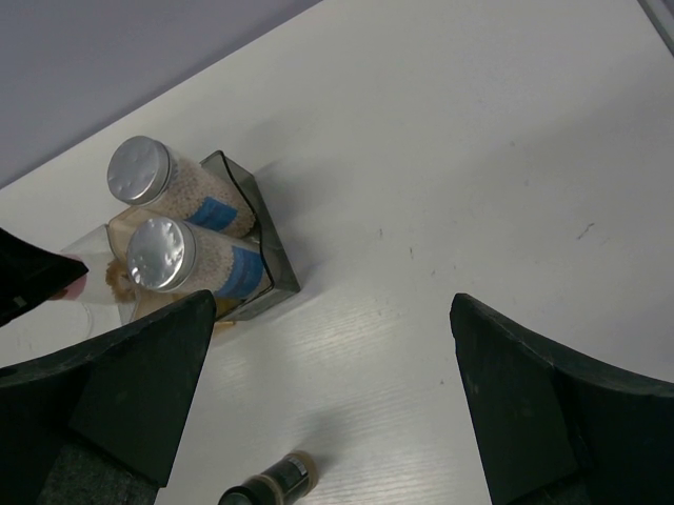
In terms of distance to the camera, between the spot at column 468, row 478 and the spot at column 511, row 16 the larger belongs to the spot at column 511, row 16.
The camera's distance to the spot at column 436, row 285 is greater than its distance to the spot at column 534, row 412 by 30 cm.
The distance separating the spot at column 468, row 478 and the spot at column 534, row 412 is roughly 32 cm.
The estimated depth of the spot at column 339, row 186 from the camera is 44 cm.
